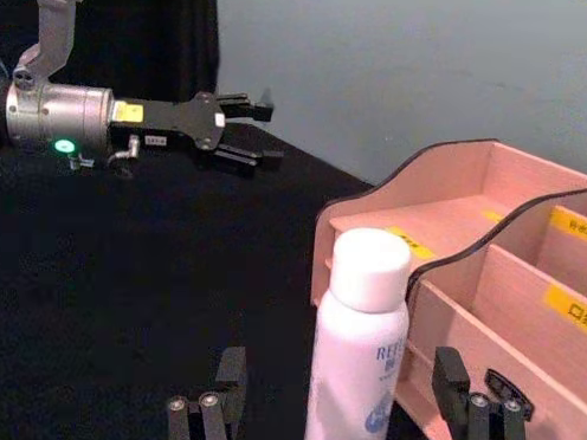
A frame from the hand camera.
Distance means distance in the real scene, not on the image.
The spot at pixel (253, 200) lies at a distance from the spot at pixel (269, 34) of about 0.389 m.
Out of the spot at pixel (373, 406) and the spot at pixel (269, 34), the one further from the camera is the spot at pixel (269, 34).
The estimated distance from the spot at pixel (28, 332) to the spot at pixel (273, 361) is 0.185 m.
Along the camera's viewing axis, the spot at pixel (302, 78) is 0.788 m out.
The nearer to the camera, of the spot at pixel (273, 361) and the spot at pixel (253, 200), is the spot at pixel (273, 361).
